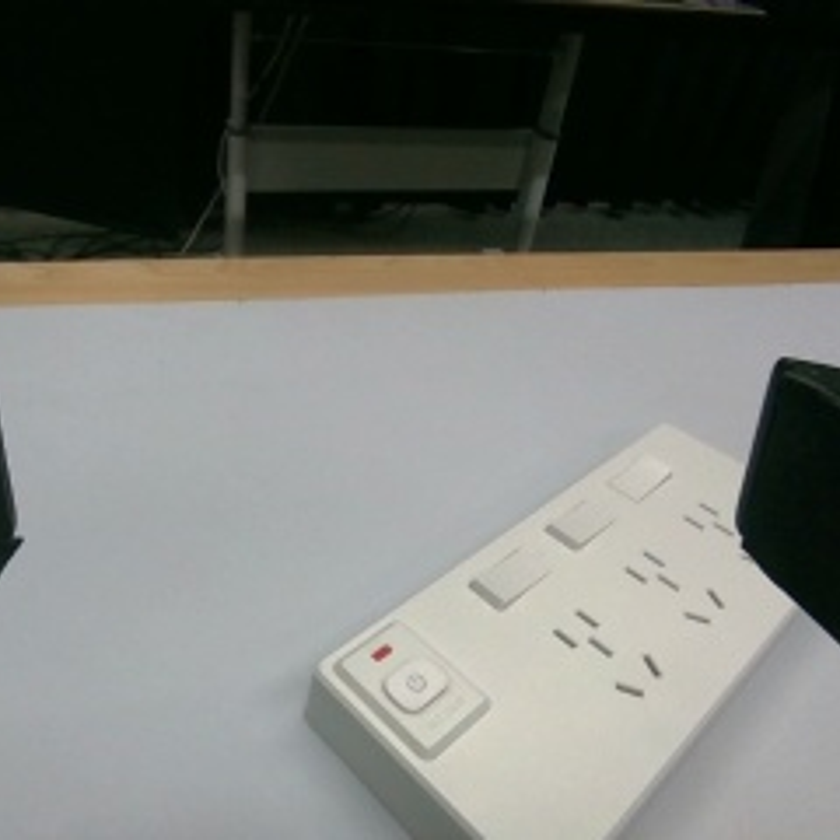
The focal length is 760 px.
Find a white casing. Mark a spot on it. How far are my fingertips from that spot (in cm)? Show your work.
Where the fingertips would meet: pixel (389, 433), depth ≈ 11.2 cm
White casing: pixel (561, 659), depth ≈ 23.6 cm
Forward = object depth - fingertip depth = 23.6 - 11.2 = 12.4 cm
Right of the fingertips ≈ 6.5 cm
Down from the fingertips ≈ 7.2 cm
Distance = √(forward² + right² + down²) = √(12.4² + 6.5² + 7.2²) = 15.7 cm
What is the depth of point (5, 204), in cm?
202.4
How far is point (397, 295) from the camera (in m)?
0.488
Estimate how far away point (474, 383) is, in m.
0.410
